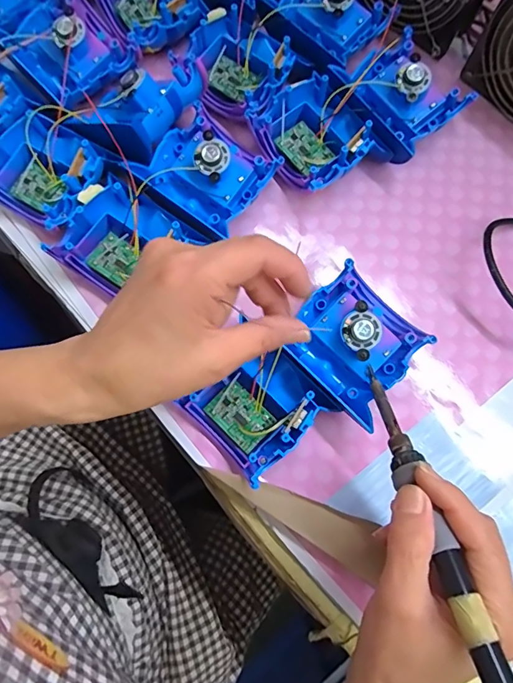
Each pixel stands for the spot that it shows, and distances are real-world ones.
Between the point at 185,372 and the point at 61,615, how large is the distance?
0.194m

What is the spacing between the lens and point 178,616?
0.433 m

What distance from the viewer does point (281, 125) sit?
349 mm

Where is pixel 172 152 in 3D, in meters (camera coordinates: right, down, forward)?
(-0.065, -0.145, 0.341)

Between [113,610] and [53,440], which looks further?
[53,440]

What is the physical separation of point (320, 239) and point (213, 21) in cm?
19.6

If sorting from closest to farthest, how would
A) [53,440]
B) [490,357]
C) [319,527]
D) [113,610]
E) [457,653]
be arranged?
[457,653] < [319,527] < [490,357] < [113,610] < [53,440]

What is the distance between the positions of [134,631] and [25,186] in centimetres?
37.2

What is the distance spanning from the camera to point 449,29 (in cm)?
37.2

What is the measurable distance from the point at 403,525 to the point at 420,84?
0.316 metres

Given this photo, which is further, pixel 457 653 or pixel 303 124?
pixel 303 124

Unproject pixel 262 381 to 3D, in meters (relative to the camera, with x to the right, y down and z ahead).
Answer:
(0.004, 0.027, 0.299)

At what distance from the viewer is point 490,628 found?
0.631ft

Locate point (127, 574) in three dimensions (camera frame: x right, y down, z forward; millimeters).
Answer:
(-114, 205, 390)

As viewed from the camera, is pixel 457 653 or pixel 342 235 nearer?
pixel 457 653

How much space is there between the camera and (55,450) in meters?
0.463

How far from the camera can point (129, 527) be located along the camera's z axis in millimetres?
442

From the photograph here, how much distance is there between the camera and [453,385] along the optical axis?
326 millimetres

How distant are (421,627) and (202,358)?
159 mm

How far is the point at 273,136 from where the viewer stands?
13.88 inches

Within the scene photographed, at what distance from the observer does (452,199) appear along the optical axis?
0.361 metres

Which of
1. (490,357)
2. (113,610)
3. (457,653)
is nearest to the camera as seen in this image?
(457,653)

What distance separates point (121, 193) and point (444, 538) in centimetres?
30.3
